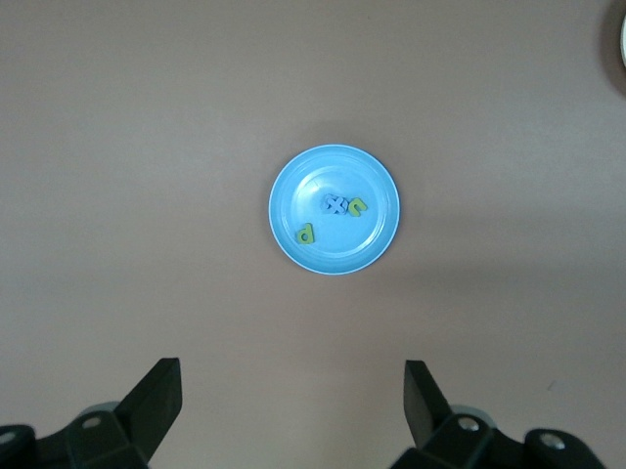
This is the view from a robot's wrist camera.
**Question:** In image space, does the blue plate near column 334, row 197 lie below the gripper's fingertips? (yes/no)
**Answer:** No

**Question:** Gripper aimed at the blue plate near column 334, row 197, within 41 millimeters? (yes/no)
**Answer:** No

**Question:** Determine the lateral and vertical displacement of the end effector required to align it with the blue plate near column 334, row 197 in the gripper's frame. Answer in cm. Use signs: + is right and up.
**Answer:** [3.7, 8.8]

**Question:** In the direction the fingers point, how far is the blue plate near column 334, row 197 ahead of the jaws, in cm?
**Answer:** 43.9

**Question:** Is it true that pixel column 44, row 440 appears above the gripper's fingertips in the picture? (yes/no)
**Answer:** No

